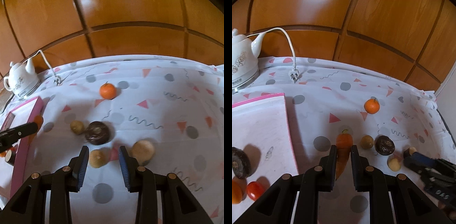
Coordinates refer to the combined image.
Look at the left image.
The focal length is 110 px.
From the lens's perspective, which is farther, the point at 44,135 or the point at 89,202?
the point at 44,135

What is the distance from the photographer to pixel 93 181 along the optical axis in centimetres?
13.1

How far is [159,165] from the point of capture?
0.134 m

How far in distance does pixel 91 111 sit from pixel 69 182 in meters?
0.180

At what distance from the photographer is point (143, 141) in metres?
0.146

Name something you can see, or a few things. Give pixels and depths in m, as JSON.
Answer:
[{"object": "tan round fruit", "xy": [143, 150], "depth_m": 0.135}, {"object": "pale round fruit", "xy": [97, 158], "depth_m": 0.137}]

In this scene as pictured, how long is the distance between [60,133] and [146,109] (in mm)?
186

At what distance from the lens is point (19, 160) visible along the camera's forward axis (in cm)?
13.6

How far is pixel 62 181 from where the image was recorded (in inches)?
2.20

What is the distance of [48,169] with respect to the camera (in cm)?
14.4

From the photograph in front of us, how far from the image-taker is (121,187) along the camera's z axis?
12.0 cm

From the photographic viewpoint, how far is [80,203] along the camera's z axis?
10.5 centimetres

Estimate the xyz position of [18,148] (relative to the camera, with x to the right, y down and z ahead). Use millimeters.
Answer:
(-191, 73, 145)

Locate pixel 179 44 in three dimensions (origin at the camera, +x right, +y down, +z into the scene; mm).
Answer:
(275, -271, 293)

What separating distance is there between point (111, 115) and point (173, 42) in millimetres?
383

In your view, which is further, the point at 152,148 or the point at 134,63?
the point at 134,63

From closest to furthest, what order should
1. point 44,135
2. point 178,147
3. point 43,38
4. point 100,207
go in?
1. point 100,207
2. point 178,147
3. point 44,135
4. point 43,38

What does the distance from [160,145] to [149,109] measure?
0.080 metres
